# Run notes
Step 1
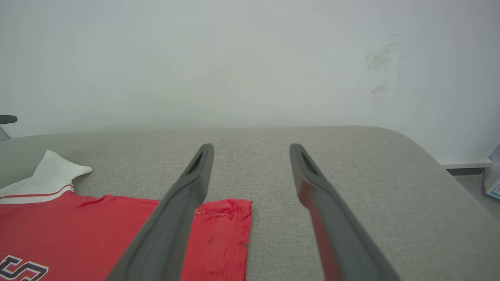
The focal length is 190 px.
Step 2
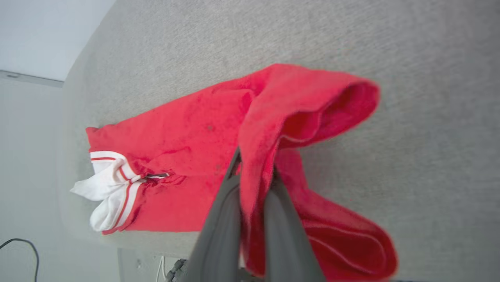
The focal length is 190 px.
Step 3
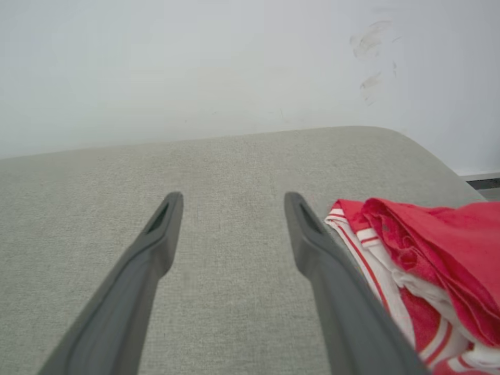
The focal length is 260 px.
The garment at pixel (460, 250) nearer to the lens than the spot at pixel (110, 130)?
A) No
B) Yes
B)
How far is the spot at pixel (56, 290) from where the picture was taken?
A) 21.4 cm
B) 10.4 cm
A)
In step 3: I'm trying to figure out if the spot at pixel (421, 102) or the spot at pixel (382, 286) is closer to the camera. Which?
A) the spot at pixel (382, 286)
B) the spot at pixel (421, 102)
A)
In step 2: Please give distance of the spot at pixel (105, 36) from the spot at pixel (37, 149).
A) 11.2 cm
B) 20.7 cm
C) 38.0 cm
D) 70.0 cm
D)
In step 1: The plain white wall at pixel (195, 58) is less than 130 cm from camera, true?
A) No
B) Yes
B)
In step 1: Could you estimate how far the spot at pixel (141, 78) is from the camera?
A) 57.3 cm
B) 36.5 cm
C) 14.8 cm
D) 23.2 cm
A)
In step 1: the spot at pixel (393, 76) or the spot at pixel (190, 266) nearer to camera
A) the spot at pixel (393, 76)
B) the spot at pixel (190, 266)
B)
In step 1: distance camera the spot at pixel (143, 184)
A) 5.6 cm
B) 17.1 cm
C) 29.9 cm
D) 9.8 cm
C)
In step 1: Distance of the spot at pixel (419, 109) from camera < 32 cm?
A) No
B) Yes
A)
